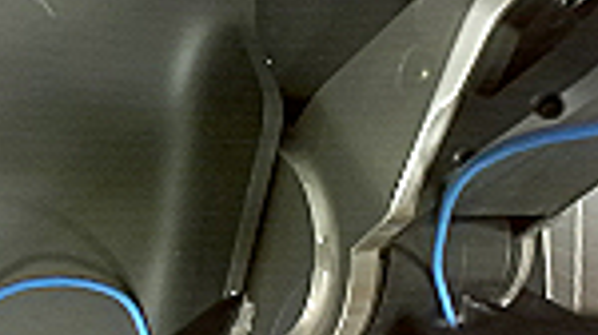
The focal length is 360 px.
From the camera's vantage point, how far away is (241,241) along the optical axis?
0.179 meters

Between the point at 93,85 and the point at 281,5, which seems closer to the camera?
the point at 93,85

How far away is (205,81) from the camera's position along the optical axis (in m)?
0.186

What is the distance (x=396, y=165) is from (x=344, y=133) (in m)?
0.029

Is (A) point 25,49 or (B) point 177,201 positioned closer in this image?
(A) point 25,49

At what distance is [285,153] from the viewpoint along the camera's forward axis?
0.178 metres

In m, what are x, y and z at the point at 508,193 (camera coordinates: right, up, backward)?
(0.093, -0.012, -0.162)

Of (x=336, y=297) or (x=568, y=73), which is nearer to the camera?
(x=568, y=73)

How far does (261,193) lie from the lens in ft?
0.578

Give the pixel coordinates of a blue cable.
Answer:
[440, 229]

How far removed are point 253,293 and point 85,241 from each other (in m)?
0.088

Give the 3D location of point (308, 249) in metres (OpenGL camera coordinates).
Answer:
(0.004, -0.036, -0.159)

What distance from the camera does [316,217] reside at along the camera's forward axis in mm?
158

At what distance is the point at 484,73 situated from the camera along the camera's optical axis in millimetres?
141

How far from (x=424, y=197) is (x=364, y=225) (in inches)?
1.01

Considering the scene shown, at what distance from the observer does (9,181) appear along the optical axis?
0.494 feet

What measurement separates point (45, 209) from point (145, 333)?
82 millimetres

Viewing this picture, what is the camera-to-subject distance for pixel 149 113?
179 mm
